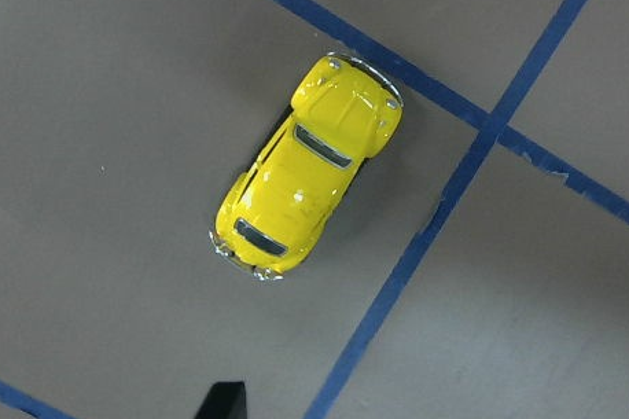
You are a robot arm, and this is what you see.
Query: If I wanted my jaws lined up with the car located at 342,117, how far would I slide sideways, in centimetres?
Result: 3.2 cm to the left
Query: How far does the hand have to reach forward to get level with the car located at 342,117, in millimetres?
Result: around 121 mm
